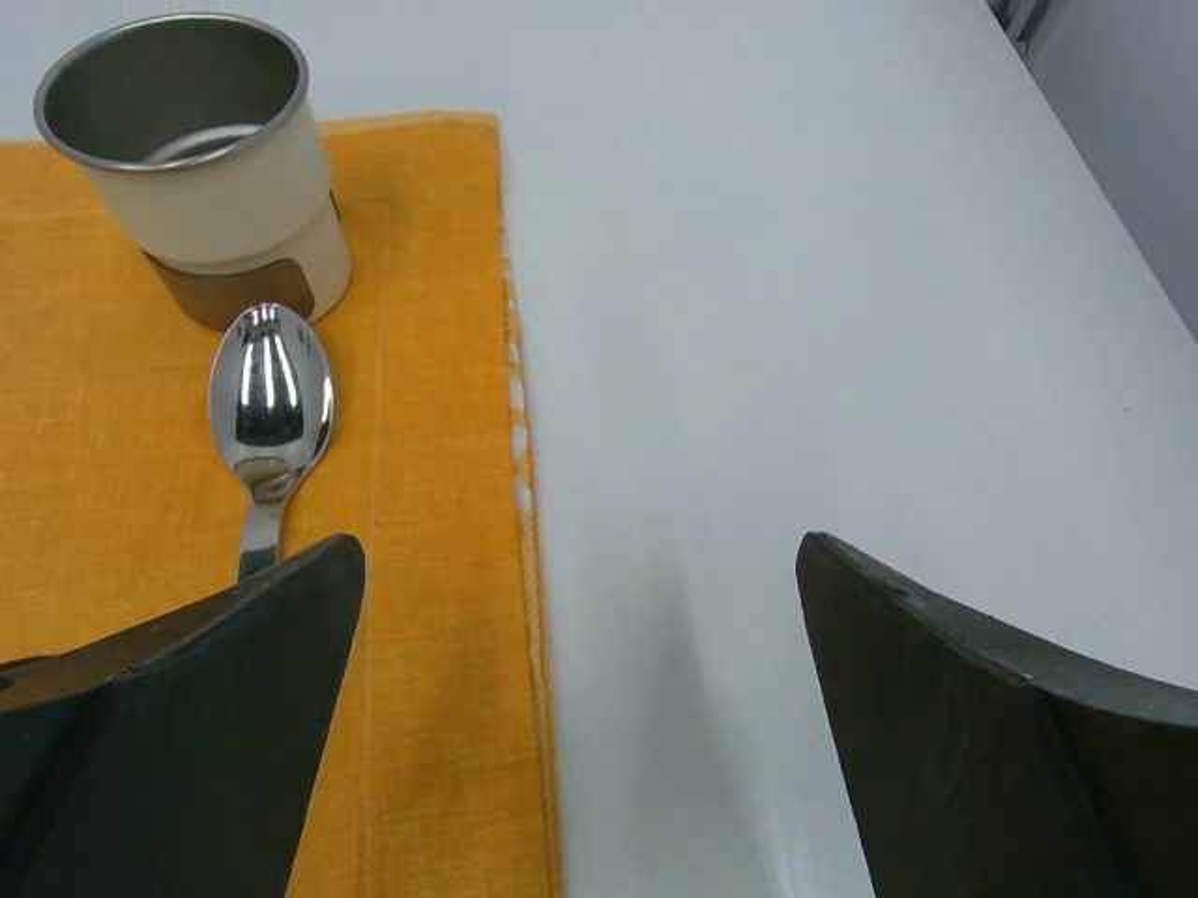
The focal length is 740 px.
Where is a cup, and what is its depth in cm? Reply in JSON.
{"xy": [184, 120], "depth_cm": 25.3}
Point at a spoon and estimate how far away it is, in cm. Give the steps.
Pixel: (272, 382)
Endpoints: (216, 441), (326, 441)
Span in pixels = 326 - 216 = 110 px
Actual span: about 3.4 cm
Depth = focal length * actual span / span in pixels = 740 * 3.4 / 110 = 22.9 cm
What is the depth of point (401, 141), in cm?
33.6
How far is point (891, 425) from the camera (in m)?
0.267
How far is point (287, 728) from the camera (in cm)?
11.5
